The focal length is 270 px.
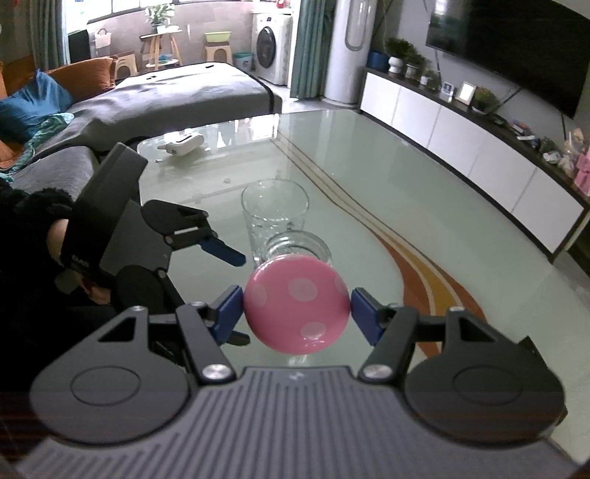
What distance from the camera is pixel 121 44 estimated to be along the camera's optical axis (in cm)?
245.2

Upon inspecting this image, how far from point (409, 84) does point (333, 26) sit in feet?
3.553

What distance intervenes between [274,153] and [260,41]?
3676 millimetres

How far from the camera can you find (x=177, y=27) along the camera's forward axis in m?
2.688

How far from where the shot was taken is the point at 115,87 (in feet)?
4.090

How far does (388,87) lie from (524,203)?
1.573 meters

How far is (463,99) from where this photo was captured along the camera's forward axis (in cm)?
190.7

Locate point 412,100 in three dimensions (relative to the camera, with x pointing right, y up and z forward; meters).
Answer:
(1.041, 1.113, 2.022)

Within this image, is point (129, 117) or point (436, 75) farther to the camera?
point (436, 75)

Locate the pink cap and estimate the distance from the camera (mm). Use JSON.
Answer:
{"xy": [297, 304], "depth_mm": 117}

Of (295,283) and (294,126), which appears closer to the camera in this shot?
(295,283)

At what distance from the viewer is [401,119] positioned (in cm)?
218.9

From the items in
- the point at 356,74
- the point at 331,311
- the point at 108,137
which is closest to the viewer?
the point at 331,311

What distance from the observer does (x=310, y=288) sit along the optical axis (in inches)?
4.71

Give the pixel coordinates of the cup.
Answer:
[275, 214]

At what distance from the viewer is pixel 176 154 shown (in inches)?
21.83

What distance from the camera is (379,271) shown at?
1.279ft

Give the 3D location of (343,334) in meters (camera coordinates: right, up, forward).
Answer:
(0.062, -0.134, 0.312)

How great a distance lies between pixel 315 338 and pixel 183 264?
31.0 centimetres
